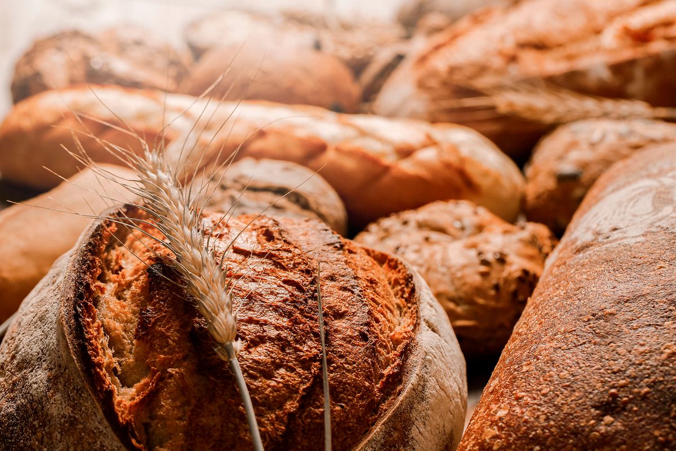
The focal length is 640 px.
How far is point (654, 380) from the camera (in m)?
0.22
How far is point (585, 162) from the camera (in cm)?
38.8
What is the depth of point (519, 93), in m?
0.46
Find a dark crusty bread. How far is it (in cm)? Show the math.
Location: (468, 264)
Endpoints: (394, 214), (525, 304)
Span in the image = √((525 − 394)² + (304 − 214)²) = 159 px
Physical span ≈ 8.0 cm
Distance = focal length × physical span / span in the image = 640 × 8.0 / 159 = 32.2 cm
